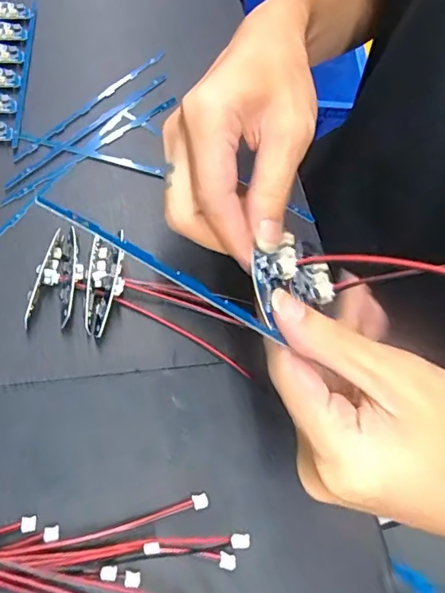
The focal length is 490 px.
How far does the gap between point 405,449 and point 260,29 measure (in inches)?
8.05

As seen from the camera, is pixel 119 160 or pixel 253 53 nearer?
pixel 253 53

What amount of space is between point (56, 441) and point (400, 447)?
0.170 m

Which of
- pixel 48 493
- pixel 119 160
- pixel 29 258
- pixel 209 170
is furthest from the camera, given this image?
pixel 119 160

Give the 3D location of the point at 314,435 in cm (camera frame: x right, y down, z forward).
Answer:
(3.1, 4.9, 21.6)

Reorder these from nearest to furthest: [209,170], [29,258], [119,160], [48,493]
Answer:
[209,170] → [48,493] → [29,258] → [119,160]

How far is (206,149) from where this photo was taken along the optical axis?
0.703ft

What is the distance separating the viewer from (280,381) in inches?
8.96

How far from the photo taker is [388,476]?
0.214m

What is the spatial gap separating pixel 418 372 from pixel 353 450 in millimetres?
43

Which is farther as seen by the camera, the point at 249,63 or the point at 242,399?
the point at 242,399

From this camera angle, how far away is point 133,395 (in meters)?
0.295

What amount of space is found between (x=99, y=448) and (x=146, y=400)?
3.6 centimetres

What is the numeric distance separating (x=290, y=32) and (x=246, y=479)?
0.781 feet

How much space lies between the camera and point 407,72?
30.7 cm

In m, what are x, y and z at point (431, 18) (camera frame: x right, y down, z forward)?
(0.117, -0.161, 0.280)

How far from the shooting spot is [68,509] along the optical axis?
0.272 metres

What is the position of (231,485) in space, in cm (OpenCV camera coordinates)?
(-0.1, 9.4, 29.1)

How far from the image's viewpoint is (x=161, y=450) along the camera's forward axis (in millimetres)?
291

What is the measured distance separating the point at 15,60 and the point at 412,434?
35.9 centimetres

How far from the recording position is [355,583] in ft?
0.961

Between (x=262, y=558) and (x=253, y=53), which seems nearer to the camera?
(x=253, y=53)

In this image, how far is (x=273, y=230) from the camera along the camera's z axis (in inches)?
9.49
